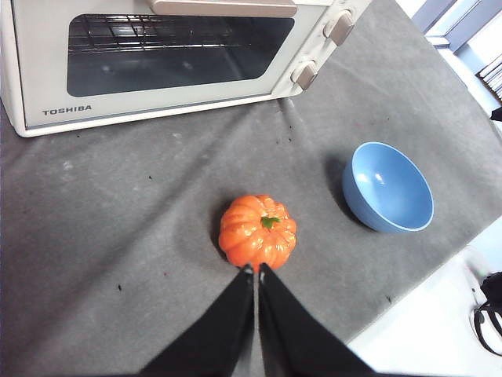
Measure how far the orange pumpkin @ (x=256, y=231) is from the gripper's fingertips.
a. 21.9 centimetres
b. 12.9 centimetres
a
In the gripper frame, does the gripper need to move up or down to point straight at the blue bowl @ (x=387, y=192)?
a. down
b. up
a
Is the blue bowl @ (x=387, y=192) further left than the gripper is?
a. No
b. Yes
a
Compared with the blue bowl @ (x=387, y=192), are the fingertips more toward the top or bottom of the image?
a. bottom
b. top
a
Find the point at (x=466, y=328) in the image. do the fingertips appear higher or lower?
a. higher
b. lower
a
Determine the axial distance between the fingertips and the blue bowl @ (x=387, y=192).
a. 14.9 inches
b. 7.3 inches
a
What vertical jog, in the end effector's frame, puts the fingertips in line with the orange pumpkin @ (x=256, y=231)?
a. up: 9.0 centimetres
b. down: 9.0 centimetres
b
